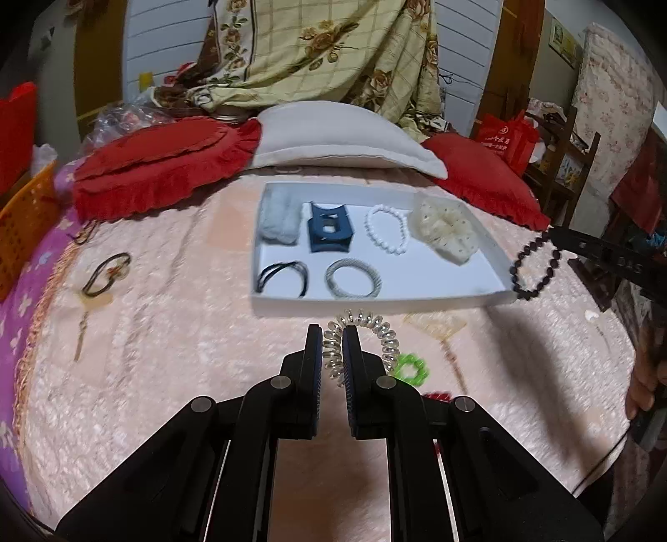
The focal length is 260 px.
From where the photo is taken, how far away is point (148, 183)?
0.921ft

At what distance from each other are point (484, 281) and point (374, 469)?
0.900 feet

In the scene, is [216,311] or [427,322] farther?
[427,322]

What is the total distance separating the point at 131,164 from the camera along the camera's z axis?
10.76 inches

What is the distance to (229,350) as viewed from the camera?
0.648 feet

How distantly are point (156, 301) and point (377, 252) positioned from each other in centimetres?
25.8

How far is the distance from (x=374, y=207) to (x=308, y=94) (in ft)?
1.915

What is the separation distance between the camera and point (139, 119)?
1.870 ft

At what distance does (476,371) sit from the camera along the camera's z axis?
0.212 metres

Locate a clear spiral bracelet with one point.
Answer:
[376,329]

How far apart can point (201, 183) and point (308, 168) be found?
0.729ft

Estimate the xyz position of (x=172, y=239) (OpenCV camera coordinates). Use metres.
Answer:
(-0.199, -0.043, 0.280)

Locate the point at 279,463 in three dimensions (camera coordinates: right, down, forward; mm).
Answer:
(-36, 133, 141)

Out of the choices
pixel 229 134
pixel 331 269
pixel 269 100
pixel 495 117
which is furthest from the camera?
pixel 495 117

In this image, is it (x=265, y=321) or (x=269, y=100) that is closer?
(x=265, y=321)

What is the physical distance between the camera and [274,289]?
9.82 inches

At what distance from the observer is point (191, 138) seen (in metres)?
0.335

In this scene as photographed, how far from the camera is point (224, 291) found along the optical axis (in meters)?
0.238
